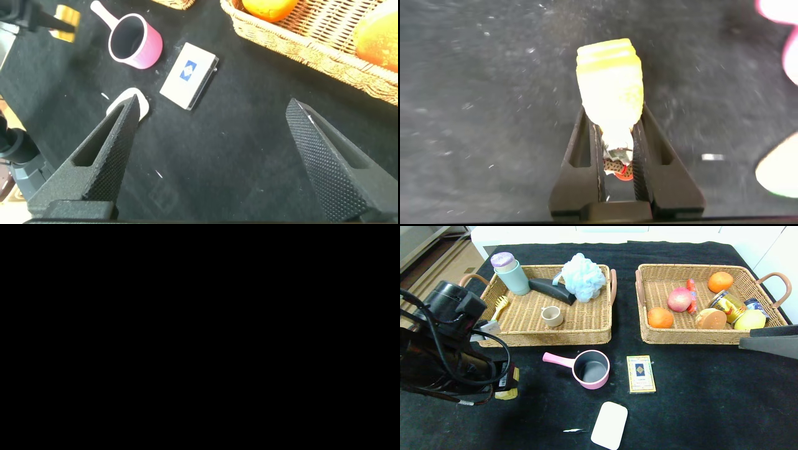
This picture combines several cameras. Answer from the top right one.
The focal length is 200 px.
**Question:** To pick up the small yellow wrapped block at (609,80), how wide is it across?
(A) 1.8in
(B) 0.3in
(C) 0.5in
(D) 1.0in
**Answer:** D

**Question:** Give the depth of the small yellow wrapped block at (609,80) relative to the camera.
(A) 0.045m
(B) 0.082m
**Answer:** B

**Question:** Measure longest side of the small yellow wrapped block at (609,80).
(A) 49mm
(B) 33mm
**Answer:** A

